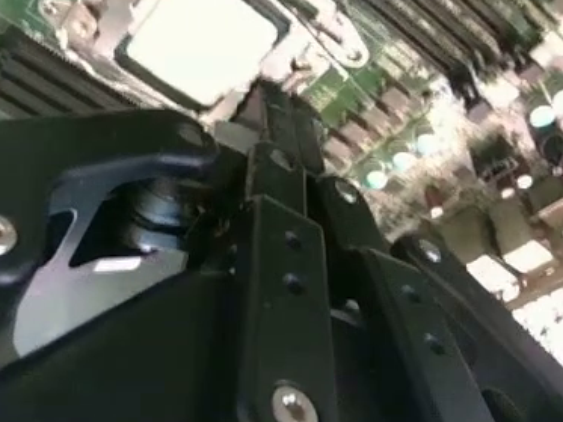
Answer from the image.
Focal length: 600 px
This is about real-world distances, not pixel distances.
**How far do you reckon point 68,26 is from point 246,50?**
6.3 centimeters.

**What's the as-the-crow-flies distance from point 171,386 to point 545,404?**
5.8 centimeters.

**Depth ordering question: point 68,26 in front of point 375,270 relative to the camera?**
No.

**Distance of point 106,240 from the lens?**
10.5 centimeters.

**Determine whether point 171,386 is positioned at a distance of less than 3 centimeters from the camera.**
No.

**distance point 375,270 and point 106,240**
4.6 centimeters.

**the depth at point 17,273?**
6.7 centimeters.

